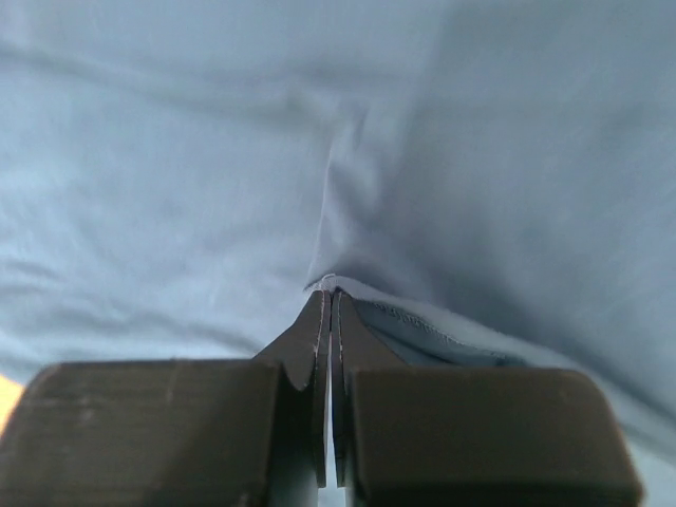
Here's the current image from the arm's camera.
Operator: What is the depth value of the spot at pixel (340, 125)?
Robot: 6.7 inches
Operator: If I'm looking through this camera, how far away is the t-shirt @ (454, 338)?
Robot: 7.0 inches
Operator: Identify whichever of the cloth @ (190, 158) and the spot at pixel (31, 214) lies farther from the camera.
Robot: the spot at pixel (31, 214)
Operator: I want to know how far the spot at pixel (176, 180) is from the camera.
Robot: 8.1 inches
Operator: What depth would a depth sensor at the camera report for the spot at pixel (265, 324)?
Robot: 8.4 inches
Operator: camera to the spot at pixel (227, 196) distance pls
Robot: 7.8 inches
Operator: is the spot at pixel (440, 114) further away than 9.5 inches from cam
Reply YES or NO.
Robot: NO
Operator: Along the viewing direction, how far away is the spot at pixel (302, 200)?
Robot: 7.4 inches
